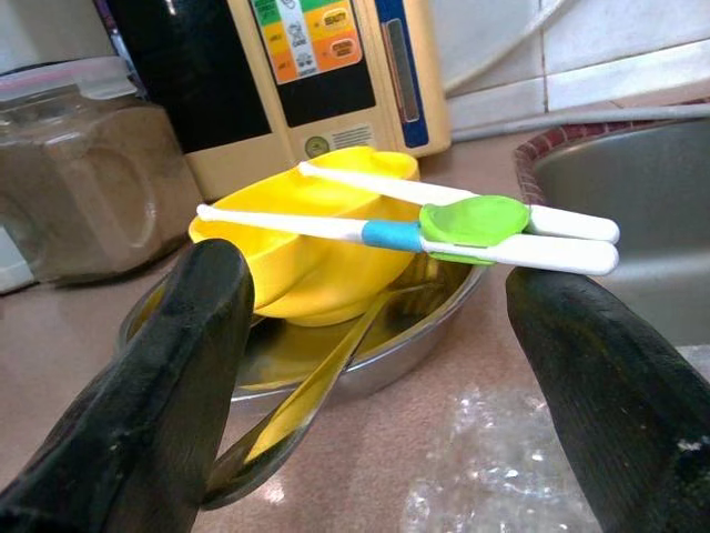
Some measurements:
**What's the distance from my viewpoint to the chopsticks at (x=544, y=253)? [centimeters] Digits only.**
9.4

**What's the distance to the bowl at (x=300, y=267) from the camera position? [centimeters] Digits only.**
16.0

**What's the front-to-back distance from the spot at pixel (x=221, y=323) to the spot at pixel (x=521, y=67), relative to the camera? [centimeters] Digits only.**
36.8

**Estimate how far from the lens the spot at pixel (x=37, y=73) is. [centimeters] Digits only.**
28.0

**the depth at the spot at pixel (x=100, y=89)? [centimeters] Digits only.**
29.8

